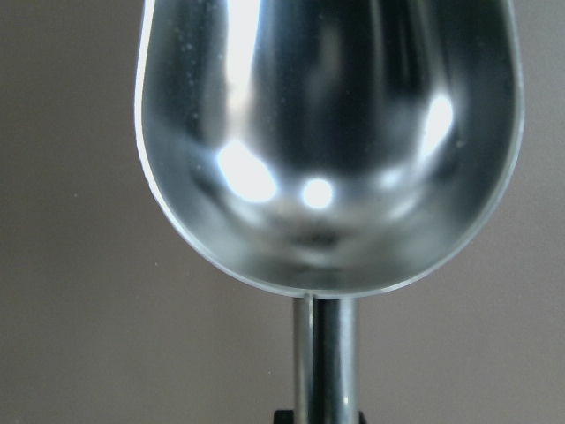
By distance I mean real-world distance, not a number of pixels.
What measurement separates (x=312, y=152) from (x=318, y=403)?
0.261ft

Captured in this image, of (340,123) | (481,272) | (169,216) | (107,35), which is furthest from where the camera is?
(481,272)

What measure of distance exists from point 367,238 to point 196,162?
6.3cm

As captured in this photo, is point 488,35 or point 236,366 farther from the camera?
point 236,366

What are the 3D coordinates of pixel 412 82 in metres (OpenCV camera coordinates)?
(0.044, -0.044, 0.140)

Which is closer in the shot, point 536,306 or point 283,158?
point 283,158

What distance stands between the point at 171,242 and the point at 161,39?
140 mm

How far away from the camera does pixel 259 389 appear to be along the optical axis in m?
0.260

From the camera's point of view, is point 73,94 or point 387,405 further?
point 387,405

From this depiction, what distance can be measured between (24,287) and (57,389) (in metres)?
0.070

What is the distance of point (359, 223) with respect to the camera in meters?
0.140

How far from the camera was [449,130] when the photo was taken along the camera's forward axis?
13.9 centimetres

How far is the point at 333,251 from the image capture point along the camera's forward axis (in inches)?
5.40

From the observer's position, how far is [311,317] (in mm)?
112

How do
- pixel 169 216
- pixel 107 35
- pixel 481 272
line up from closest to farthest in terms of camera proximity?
pixel 169 216 → pixel 107 35 → pixel 481 272

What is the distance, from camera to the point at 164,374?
257 mm

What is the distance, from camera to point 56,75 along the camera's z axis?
22.4cm

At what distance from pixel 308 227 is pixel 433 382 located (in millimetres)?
179

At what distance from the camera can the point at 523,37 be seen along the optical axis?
22.1 cm

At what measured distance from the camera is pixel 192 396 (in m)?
0.260

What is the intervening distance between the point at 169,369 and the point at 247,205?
0.167 metres

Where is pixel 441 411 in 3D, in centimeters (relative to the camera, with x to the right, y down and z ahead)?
(10.2, 12.9, 26.3)

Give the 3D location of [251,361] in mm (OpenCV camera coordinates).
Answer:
(-20, 95, 256)
